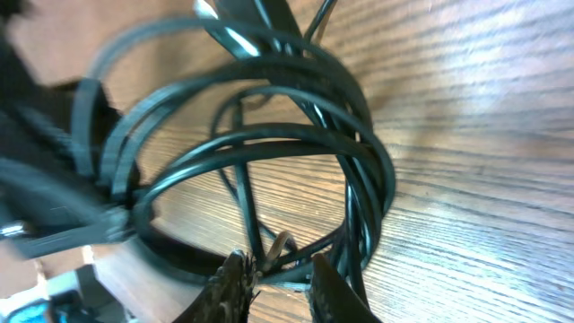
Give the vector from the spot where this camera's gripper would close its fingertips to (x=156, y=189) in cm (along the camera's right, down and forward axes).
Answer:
(-4.5, -2.4, 0.8)

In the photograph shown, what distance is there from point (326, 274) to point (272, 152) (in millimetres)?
43

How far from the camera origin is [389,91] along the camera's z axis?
17.5cm

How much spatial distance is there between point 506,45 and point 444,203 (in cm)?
8.7

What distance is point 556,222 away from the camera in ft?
0.453

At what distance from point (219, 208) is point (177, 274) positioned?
19.9 cm

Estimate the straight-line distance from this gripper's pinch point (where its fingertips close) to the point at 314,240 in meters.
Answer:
0.153

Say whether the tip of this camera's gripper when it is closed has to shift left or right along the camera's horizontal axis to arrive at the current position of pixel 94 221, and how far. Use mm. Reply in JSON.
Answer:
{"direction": "left", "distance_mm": 68}

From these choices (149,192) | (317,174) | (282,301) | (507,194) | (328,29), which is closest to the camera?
(149,192)

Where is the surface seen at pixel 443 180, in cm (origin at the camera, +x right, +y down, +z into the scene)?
(9.2, 1.2, 16.7)

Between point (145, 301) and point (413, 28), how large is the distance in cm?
65.6

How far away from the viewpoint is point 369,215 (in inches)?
4.32

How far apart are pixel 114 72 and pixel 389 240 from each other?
0.441 metres

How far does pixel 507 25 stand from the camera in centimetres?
13.3

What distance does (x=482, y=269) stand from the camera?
0.537 feet

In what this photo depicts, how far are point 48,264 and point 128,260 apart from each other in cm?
36.1

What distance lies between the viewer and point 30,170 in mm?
102

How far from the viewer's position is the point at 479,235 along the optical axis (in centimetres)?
16.1

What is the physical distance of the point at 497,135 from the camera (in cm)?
14.5

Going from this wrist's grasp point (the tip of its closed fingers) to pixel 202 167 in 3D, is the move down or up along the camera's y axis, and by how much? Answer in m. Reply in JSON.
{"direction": "up", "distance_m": 0.032}

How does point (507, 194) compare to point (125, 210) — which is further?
point (507, 194)

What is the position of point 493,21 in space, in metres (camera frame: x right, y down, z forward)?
(0.099, -0.066, 0.136)

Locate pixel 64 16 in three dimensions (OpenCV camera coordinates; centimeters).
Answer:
(-39.6, -25.7, 51.7)

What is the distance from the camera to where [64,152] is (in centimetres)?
11.7

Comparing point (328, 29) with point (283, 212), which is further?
point (283, 212)

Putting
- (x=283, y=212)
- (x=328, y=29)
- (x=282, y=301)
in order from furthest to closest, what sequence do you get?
(x=282, y=301) → (x=283, y=212) → (x=328, y=29)

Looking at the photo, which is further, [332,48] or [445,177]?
[332,48]
